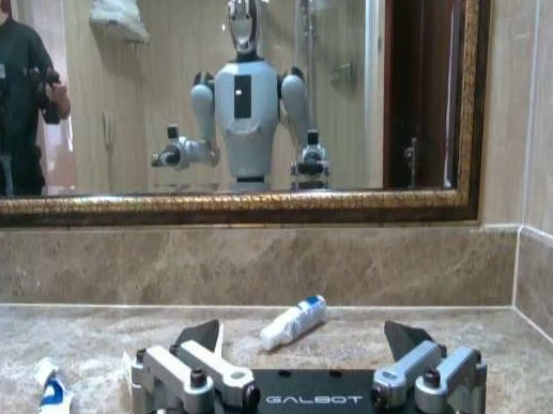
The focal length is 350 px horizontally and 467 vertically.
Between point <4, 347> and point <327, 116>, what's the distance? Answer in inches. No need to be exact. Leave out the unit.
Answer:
100
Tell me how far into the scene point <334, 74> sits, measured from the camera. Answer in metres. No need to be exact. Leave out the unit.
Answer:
2.85
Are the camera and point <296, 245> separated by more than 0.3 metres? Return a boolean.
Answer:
True
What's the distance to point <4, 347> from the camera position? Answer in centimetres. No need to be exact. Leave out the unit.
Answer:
62
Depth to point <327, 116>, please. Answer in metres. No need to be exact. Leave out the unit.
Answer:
2.88
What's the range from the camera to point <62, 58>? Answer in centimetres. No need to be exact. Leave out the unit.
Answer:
215
